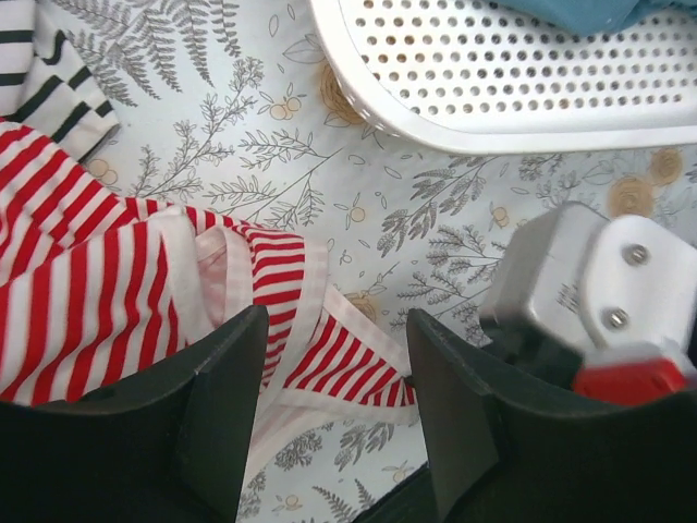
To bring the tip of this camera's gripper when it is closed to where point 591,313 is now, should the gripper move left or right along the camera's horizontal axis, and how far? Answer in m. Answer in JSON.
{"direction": "right", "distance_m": 0.062}

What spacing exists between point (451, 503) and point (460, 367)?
3.0cm

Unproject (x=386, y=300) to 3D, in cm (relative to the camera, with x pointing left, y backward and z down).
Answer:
(-3.0, -27.6, 2.2)

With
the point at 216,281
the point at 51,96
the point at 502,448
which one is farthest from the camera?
the point at 51,96

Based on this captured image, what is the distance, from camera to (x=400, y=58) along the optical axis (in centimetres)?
26.2

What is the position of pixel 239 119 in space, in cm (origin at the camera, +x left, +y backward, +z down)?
(5.9, -24.8, -8.5)

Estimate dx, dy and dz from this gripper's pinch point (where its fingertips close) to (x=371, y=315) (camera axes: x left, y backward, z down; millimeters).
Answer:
(-22, -125, 14)

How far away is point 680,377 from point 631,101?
0.289m

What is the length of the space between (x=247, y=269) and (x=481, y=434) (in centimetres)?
14.6

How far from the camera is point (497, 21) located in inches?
10.68

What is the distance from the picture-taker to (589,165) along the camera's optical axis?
30.0 cm

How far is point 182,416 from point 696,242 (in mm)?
397

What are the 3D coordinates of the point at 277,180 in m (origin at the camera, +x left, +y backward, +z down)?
(0.037, -0.255, -0.051)

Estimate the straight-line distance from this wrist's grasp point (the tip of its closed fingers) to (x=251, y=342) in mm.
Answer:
35

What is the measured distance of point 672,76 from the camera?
305 millimetres

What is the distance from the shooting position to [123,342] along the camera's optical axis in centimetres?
17.2

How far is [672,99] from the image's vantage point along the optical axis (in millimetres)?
307

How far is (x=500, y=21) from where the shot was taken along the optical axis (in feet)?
0.903

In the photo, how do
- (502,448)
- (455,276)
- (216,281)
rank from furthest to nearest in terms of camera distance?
(455,276)
(216,281)
(502,448)

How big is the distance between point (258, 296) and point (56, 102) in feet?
0.500

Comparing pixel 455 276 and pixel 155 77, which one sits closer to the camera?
pixel 155 77

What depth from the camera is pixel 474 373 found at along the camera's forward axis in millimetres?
87

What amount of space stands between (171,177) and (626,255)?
0.725 ft

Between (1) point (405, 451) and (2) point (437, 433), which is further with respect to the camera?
(1) point (405, 451)

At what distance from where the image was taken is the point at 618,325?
0.103 m

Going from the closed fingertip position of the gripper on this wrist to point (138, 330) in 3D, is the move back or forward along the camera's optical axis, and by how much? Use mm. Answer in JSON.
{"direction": "forward", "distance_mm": 25}

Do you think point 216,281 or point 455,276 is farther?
point 455,276
